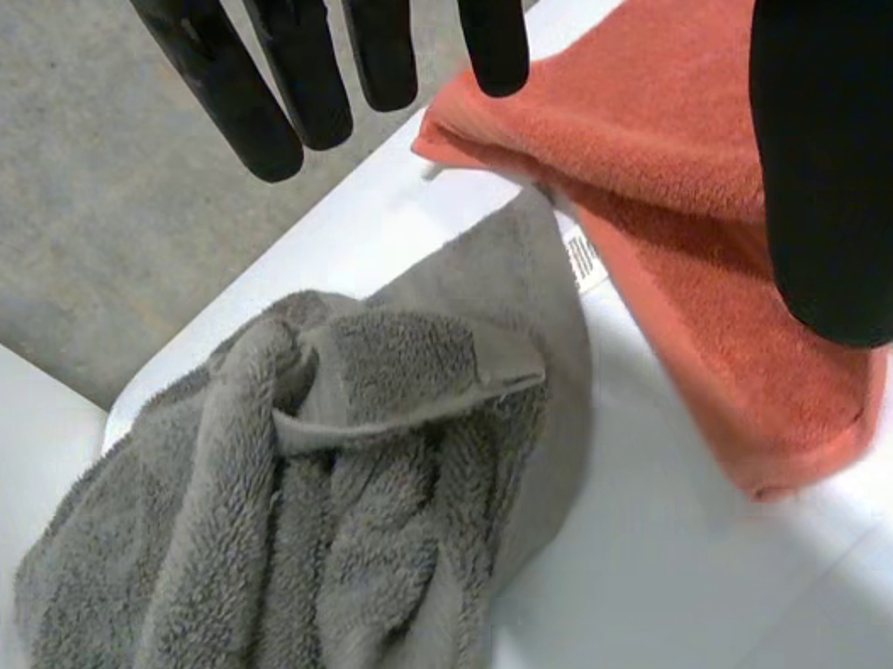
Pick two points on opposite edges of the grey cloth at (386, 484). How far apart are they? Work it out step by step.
Physical size ≈ 22.7 cm
Edges: (26, 644), (590, 395)
Apparent size = √((590 - 26)² + (644 - 395)²) = 617 px
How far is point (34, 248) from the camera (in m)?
0.548
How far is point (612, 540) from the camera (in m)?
0.196
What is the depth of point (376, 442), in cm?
20.8
